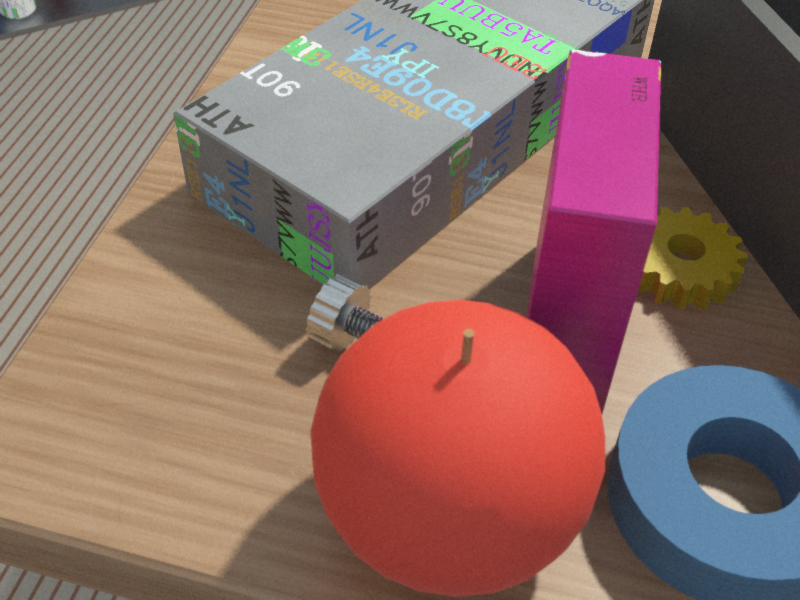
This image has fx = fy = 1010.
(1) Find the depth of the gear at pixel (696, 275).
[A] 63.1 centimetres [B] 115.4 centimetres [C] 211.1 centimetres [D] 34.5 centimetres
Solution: [D] 34.5 centimetres
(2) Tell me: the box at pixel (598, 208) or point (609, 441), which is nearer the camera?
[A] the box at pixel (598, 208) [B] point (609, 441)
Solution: [A] the box at pixel (598, 208)
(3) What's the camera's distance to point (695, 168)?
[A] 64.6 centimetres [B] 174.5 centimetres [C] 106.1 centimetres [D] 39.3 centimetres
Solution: [D] 39.3 centimetres
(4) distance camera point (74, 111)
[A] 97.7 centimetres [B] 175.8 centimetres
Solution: [B] 175.8 centimetres
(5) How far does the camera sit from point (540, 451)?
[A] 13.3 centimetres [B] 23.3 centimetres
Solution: [B] 23.3 centimetres
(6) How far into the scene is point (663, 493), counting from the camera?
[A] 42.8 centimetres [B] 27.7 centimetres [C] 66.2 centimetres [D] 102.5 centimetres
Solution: [B] 27.7 centimetres
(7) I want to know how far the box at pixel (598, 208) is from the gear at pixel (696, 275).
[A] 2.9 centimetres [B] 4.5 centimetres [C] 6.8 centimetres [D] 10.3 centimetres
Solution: [D] 10.3 centimetres
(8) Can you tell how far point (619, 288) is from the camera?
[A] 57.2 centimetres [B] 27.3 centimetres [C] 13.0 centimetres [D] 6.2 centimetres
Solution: [B] 27.3 centimetres
